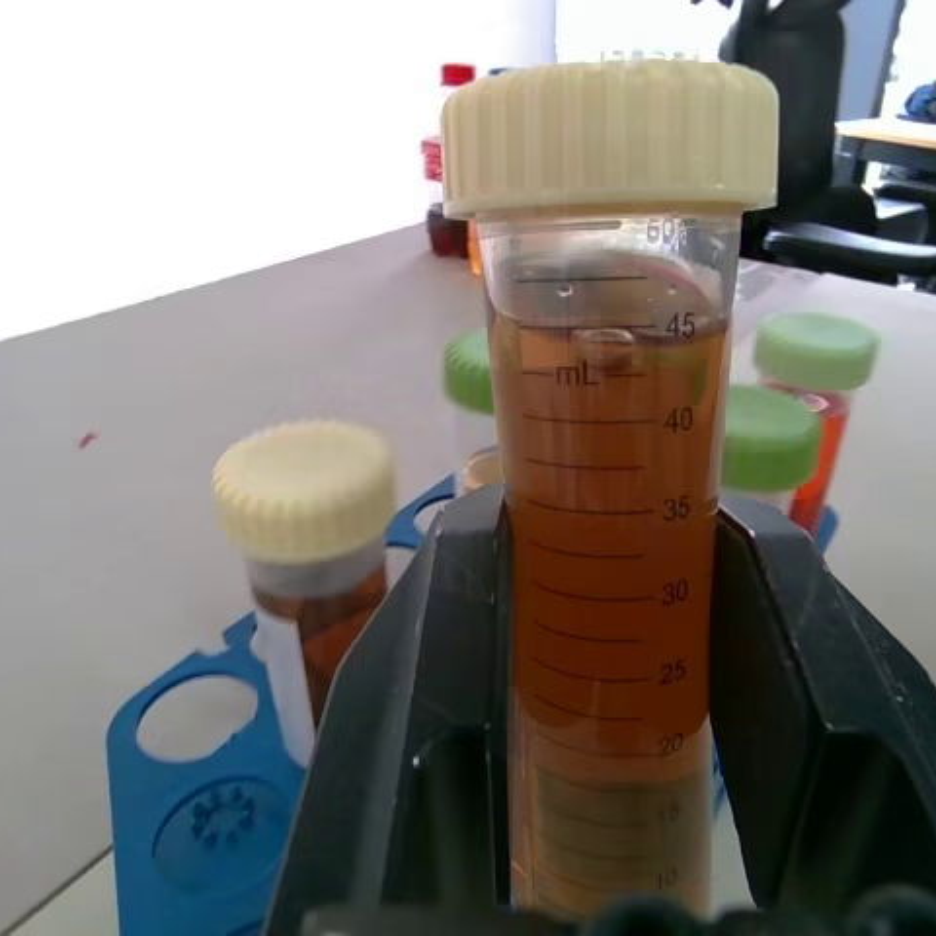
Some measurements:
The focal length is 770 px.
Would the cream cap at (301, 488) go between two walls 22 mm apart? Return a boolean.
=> False
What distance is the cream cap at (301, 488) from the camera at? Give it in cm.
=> About 14.5 cm from the camera.
